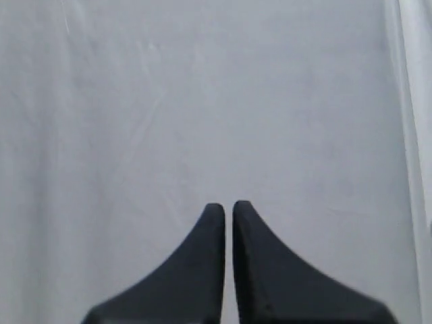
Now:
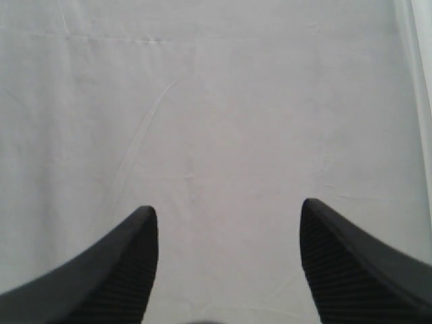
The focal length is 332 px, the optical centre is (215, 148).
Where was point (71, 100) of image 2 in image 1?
[71, 103]
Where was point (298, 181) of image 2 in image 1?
[289, 192]
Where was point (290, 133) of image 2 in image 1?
[283, 145]
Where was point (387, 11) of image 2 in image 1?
[380, 32]
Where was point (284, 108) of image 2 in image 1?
[278, 120]
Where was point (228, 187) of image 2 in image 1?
[221, 196]
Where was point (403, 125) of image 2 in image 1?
[392, 142]
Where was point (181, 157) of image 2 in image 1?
[177, 164]
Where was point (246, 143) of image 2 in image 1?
[240, 153]
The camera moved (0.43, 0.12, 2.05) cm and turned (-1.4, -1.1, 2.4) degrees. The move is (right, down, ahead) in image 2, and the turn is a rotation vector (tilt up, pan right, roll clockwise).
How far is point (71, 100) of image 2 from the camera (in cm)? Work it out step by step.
In image 1: (71, 103)
Lens distortion: small
Corrected for the turn = (71, 103) rotated by (1.4, 1.1, -2.4) degrees = (76, 101)
Parallax in x = 76 - 71 = 5 px, too small to triangulate
Estimated depth ≈ 85.1 cm
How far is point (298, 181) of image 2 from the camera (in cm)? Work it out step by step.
In image 1: (289, 192)
Lens distortion: small
Corrected for the turn = (289, 192) rotated by (1.4, 1.1, -2.4) degrees = (297, 181)
Parallax in x = 297 - 298 = -1 px, too small to triangulate
Estimated depth ≈ 76.9 cm
